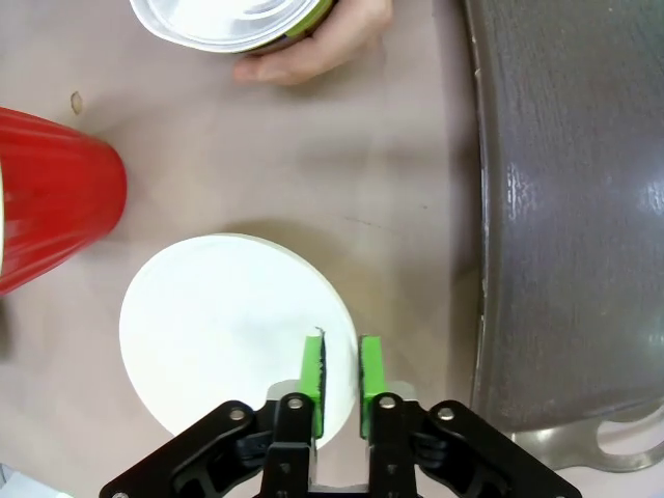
(1) Could you estimate how far the red cup located at (52,197) is from the camera? [metres] A rough figure will do.
Solution: 0.12 metres
(2) What depth does the camera see the point at (459,361) at? [metres] A rough figure will do.
Solution: 0.20 metres
(3) how far between the point at (180,114) and the white bowl located at (224,322)
[metres] A rough figure will do.
Solution: 0.11 metres
